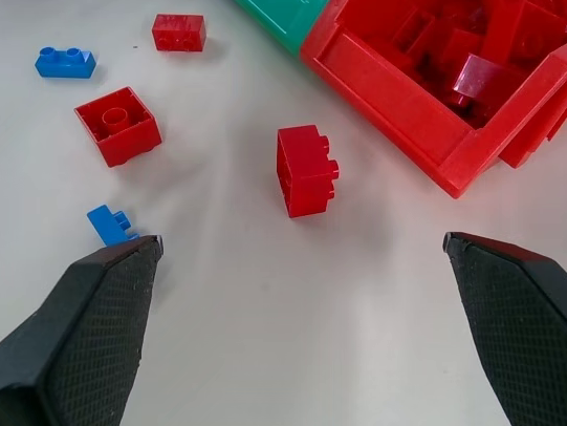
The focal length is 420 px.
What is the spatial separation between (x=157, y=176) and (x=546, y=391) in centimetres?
19.8

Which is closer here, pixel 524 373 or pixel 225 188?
pixel 524 373

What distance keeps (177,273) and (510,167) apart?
0.601 ft

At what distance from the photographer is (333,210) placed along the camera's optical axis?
0.690ft

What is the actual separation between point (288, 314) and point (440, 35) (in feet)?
0.578

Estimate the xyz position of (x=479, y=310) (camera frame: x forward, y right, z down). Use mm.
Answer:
(87, 42, 21)

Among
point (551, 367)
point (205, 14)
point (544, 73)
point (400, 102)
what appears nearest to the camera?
point (551, 367)

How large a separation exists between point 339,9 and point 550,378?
0.659 ft

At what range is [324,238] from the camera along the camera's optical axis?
201 mm

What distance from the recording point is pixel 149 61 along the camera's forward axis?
0.904ft

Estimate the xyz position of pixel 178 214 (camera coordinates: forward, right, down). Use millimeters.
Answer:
(210, -53, 1)

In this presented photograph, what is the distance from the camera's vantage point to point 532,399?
69mm

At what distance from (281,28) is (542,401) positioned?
228 millimetres

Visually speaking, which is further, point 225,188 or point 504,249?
point 225,188

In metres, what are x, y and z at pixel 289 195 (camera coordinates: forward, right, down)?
(0.197, 0.003, -0.008)

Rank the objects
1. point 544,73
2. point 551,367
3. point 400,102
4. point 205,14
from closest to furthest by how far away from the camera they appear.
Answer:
point 551,367 < point 544,73 < point 400,102 < point 205,14

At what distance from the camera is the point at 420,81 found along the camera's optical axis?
0.234 meters

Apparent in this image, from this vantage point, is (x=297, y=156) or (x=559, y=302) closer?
(x=559, y=302)

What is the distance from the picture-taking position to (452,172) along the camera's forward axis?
18.7 centimetres

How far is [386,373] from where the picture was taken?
0.544 feet

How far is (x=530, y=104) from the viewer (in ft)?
0.536

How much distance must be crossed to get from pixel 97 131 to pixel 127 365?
173mm

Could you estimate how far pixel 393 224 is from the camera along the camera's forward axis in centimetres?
20.5
